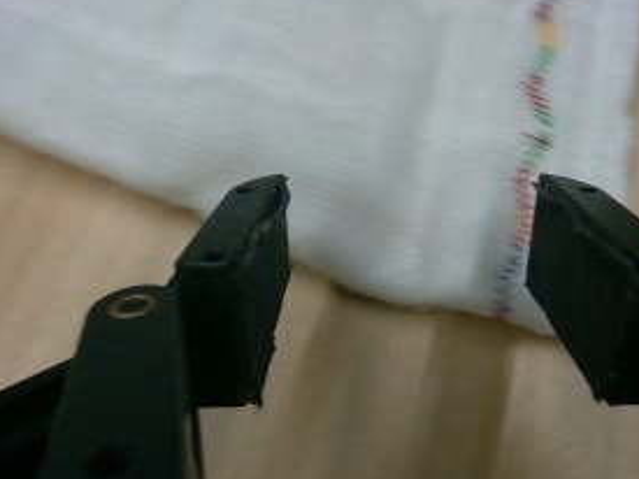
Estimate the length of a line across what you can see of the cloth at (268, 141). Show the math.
True span ≈ 17.1 cm
Edges: (19, 141), (630, 141)
Span in pixels = 630 − 19 = 611 px
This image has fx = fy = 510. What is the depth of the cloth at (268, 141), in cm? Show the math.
Distance from the camera = focal length × true span ÷ span in pixels = 510 × 17.1 ÷ 611 = 14.3 cm
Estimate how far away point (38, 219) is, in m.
0.129
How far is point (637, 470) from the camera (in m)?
0.109
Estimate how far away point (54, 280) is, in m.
0.123
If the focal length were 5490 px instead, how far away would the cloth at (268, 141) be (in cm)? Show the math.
Distance from the camera = focal length × true span ÷ span in pixels = 5490 × 17.1 ÷ 611 = 153.6 cm
